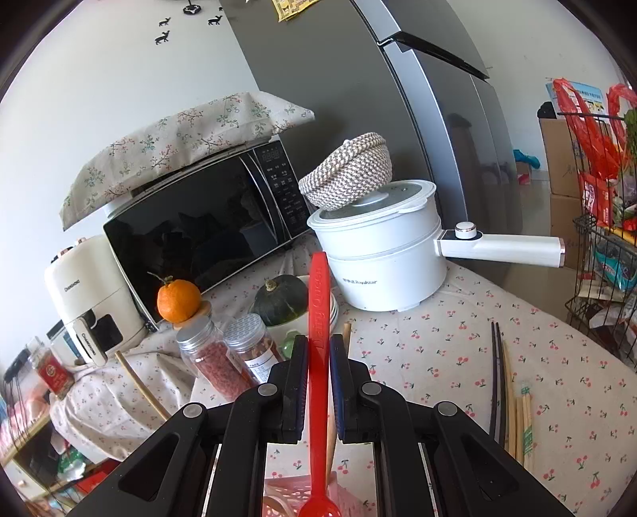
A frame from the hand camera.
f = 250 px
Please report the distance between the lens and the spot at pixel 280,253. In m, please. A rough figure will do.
0.62
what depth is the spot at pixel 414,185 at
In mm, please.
397
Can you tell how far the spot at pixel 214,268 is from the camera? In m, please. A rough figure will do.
0.49
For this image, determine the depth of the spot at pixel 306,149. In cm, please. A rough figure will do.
73
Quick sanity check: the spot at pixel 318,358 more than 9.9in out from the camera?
nope
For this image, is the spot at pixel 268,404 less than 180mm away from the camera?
yep
